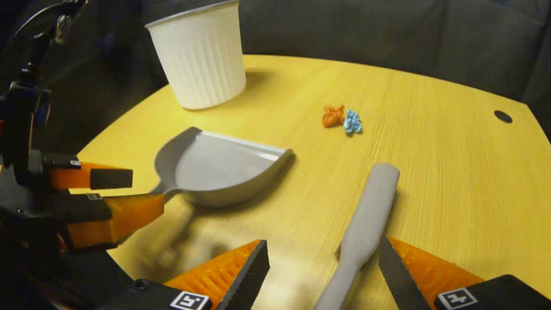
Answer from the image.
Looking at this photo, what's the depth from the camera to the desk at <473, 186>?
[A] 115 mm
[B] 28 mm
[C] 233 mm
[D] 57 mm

[C] 233 mm

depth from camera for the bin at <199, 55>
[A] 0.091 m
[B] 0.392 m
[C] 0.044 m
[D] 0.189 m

[B] 0.392 m

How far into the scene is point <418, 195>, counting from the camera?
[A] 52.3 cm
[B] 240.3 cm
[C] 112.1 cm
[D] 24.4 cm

[D] 24.4 cm

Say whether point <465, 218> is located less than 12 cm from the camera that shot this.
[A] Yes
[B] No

[B] No

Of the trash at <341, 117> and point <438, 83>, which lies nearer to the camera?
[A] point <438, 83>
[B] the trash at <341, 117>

[B] the trash at <341, 117>

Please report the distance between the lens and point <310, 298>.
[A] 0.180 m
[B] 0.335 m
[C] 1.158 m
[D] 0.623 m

[A] 0.180 m

